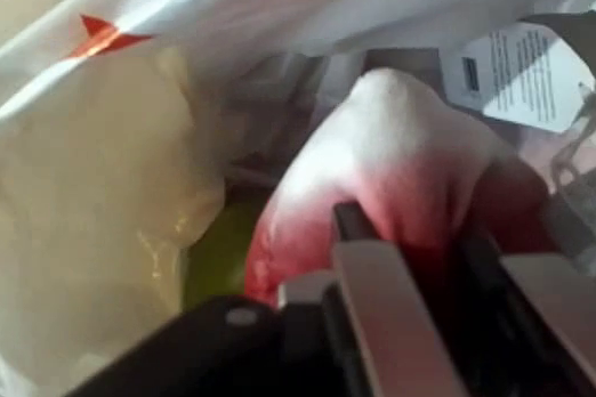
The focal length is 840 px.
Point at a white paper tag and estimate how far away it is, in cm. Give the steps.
Location: (517, 74)
Endpoints: (440, 53), (595, 90)
Span in the image = √((595 − 440)² + (90 − 53)²) = 159 px
Actual span ≈ 4.6 cm
Depth = focal length × actual span / span in the image = 840 × 4.6 / 159 = 24.3 cm
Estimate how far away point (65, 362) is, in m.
0.227
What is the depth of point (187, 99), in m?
0.237
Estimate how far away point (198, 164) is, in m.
0.250
